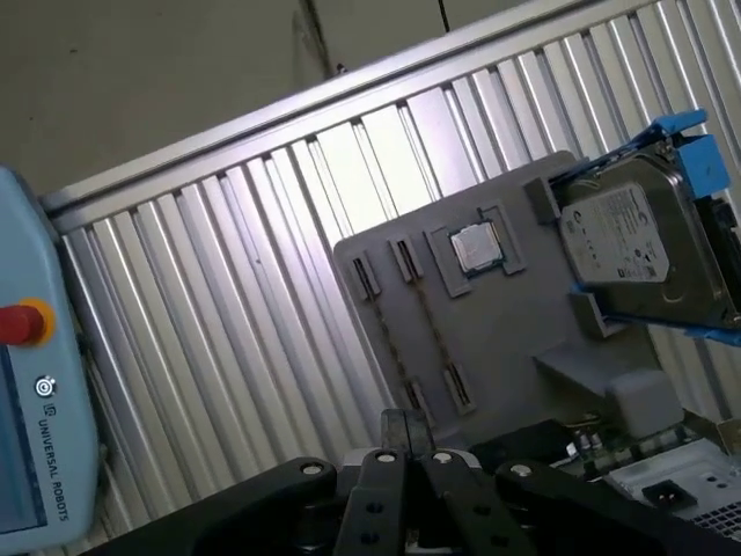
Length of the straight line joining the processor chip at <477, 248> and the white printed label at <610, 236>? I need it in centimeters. 9.5 cm.
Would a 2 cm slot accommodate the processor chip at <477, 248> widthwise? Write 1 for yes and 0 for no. 0
